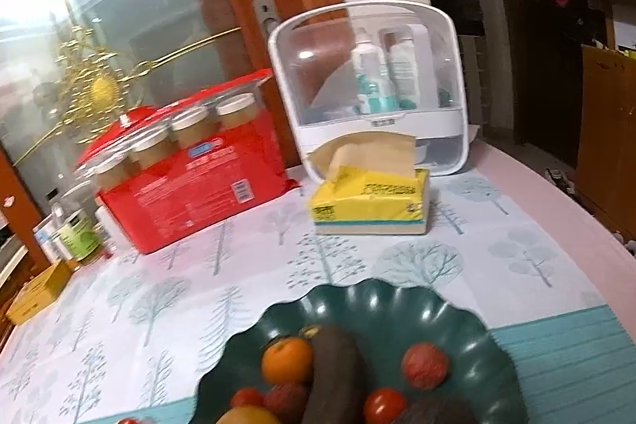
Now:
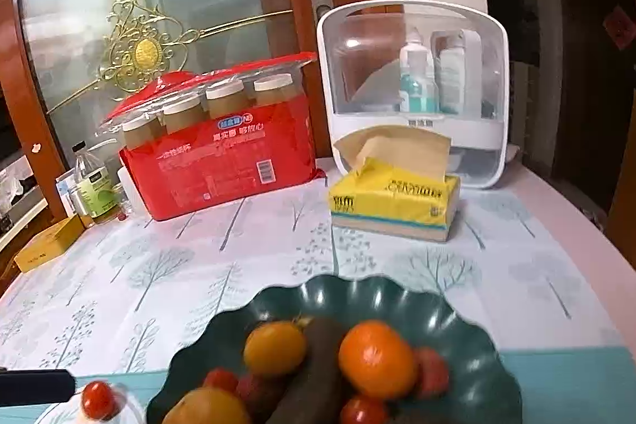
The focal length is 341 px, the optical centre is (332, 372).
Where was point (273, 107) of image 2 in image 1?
[240, 128]
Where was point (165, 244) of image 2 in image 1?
[158, 276]
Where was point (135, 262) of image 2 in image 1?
[132, 299]
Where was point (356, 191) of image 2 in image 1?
[334, 200]
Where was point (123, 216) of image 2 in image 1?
[108, 254]
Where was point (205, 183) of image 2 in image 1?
[186, 211]
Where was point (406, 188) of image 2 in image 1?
[381, 190]
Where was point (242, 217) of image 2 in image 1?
[228, 239]
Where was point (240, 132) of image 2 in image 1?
[212, 157]
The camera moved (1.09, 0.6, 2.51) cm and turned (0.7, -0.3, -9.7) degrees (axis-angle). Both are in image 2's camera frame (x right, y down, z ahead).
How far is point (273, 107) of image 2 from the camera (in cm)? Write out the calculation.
Match in image 1: (240, 128)
Lens distortion: too large to triangulate
Estimated depth ≈ 35.3 cm
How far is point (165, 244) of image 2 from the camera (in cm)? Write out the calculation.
Match in image 1: (158, 276)
Lens distortion: too large to triangulate
Estimated depth ≈ 41.4 cm
